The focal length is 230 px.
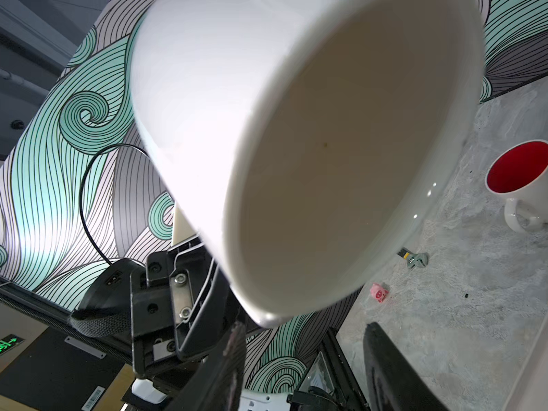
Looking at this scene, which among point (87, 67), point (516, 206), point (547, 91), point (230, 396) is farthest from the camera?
point (87, 67)

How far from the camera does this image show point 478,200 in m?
0.410

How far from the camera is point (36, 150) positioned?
644 millimetres

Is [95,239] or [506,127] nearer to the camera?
[506,127]

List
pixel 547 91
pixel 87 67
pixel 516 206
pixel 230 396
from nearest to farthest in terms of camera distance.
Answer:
pixel 230 396, pixel 516 206, pixel 547 91, pixel 87 67

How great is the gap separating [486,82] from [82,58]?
1026mm

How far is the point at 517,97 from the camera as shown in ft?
1.450

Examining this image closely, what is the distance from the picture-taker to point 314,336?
688 mm

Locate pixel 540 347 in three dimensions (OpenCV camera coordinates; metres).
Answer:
(0.304, 0.153, 0.228)

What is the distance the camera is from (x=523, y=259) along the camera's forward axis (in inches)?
11.38

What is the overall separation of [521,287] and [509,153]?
18.3cm

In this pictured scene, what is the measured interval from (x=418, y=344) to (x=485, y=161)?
37.9 cm

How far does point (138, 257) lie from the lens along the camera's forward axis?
2.184 feet

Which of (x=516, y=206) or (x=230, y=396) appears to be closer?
(x=230, y=396)

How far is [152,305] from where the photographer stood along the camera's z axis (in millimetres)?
172

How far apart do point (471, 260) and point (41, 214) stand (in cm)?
95.7

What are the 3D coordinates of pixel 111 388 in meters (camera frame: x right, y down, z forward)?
(-0.450, 0.481, 0.721)

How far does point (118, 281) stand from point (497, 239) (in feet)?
1.700

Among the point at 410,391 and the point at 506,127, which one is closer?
the point at 410,391

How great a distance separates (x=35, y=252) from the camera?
0.654 metres

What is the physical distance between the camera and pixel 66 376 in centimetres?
70.2

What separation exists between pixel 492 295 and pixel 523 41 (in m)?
0.495

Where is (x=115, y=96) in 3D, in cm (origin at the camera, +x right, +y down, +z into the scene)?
(-39.8, -26.1, 64.5)
